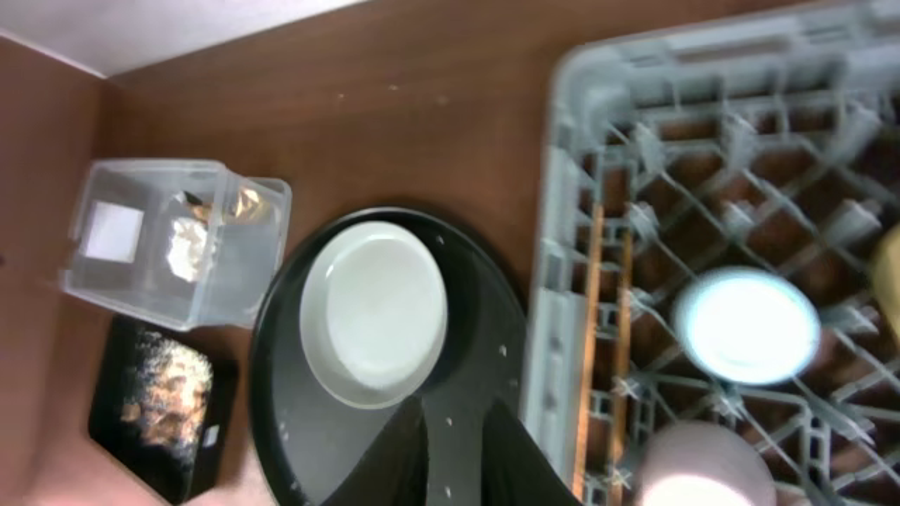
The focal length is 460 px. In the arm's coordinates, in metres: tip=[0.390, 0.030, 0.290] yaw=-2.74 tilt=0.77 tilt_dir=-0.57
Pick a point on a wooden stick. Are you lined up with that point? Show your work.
Wooden stick: pixel (595, 255)
Where the gripper would land if lowered straight down: (632, 361)
Offset right in the image ≈ -0.022 m
Offset up in the image ≈ 0.081 m
Image right, in the arm's axes = (cos(yaw), sin(yaw)) = (cos(-2.74), sin(-2.74)) = (-0.920, -0.391)
Image up, in the arm's axes = (-sin(yaw), cos(yaw)) = (0.391, -0.920)
Move = offset right * image right + offset up * image up = -0.022 * (-0.920, -0.391) + 0.081 * (0.391, -0.920) = (0.052, -0.066) m
New position = tip + move = (0.390, 0.030) + (0.052, -0.066) = (0.442, -0.036) m
Length of the move = sqrt(0.052^2 + (-0.066)^2) = 0.084 m
Lined up (within 0.02 m)? 0.084 >= 0.02, so no
